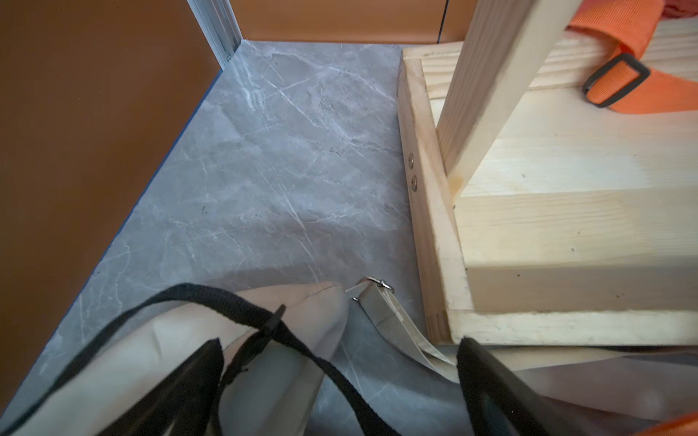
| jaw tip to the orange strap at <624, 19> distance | 321 millimetres. |
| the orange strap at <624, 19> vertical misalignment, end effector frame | Up 131 millimetres. |
